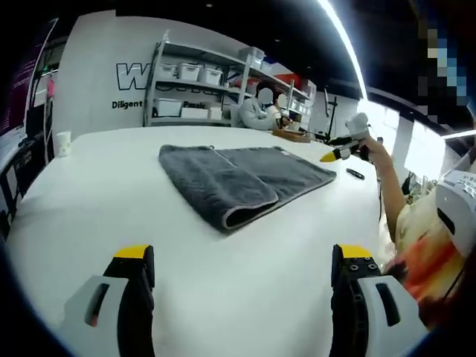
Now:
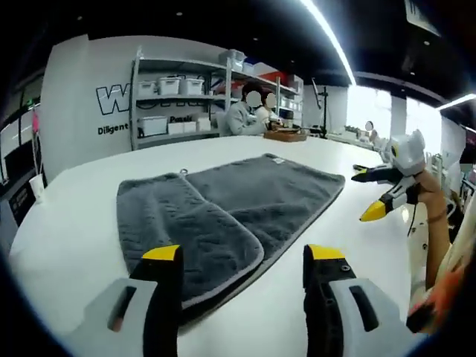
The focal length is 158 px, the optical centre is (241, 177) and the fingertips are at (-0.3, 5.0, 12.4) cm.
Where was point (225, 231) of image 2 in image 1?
[254, 182]
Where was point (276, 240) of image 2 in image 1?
[284, 194]
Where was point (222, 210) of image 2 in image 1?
[249, 172]
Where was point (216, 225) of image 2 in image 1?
[248, 178]
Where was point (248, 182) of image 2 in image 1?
[263, 162]
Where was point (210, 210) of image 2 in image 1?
[242, 170]
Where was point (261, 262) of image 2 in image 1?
[277, 201]
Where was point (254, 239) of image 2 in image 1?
[271, 190]
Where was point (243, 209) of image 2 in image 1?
[263, 174]
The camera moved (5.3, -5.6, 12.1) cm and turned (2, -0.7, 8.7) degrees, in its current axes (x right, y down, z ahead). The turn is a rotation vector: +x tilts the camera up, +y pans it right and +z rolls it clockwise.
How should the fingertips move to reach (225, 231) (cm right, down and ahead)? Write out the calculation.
Same point in image 1: (254, 182)
Lens distortion: small
Without the rotation = (254, 182) rotated by (-2, 0.7, -8.7) degrees = (257, 185)
Parallax in y = 185 − 231 = -46 px
Pixels from centre = 185 − 177 = 8 px
Depth = (focal length × move down − pixels from centre × move ahead) / parallax = (158 × (-5.6) − 8 × 12.1) / (-46) = (-884.8 − 96.8) / (-46) = -981.6 / (-46) = 21.3 cm
Right of the camera ≈ -2.2 cm
Down from the camera ≈ 7.6 cm
From the fingertips = (right, down, depth) − fingertips = (-2.2, 7.6, 21.3) − (-0.3, 5.0, 12.4) = (-1.9, 2.6, 8.9) cm
Is that point where the fingertips would close? no
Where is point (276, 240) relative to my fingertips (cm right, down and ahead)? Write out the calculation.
Same point in image 1: (284, 194)
Lens distortion: too large to triangulate
Depth ≈ 20.0 cm
Right of the camera ≈ 4.8 cm
Down from the camera ≈ 8.6 cm
From the fingertips = (right, down, depth) − fingertips = (4.8, 8.6, 20.0) − (-0.3, 5.0, 12.4) = (5.1, 3.6, 7.6) cm
Is that point where the fingertips would close? no
